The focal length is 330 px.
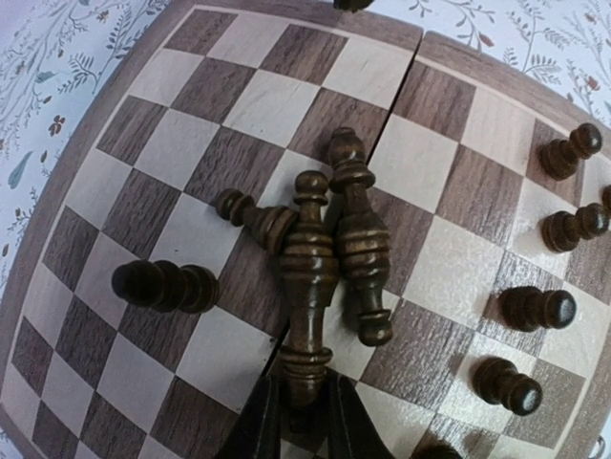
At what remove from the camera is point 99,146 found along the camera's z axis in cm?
13.1

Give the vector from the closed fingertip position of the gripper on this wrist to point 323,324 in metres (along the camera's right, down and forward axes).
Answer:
(0.006, -0.020, 0.008)

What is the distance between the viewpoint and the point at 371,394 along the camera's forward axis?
0.10 metres

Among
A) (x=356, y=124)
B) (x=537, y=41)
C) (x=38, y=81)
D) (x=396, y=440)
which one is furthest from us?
(x=38, y=81)

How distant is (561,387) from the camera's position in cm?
8.5

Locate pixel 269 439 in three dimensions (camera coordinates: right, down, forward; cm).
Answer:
(-0.7, 4.8, 6.1)

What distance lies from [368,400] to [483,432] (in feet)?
0.15

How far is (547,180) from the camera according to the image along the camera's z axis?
103 millimetres

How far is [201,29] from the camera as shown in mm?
140

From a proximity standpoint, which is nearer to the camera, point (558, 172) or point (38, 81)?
point (558, 172)

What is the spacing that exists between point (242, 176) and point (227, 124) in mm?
24

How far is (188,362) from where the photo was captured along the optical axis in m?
0.10

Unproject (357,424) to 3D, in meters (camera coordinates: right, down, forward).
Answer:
(0.013, 0.046, 0.065)

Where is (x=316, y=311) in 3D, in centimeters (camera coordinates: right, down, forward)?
(0.4, 2.4, 9.0)

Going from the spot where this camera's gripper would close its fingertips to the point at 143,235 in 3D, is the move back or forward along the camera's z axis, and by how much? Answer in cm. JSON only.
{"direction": "forward", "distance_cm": 2.3}

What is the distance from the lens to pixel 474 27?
0.15 metres

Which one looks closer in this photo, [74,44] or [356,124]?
[356,124]

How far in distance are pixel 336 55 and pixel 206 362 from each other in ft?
0.43

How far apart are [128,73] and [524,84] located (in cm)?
19.2

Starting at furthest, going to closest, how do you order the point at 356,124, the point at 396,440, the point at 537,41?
the point at 537,41
the point at 356,124
the point at 396,440

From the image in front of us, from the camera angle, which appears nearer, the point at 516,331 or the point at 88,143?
the point at 516,331

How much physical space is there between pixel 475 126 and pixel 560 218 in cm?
4.8

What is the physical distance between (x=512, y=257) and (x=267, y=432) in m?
0.10

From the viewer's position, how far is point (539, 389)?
0.216 ft

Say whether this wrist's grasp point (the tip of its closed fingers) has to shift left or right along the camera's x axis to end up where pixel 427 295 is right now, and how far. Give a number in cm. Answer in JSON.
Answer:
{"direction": "right", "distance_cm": 4.0}

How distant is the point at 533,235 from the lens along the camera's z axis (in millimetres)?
99

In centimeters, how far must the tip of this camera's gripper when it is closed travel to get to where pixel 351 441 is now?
3.6
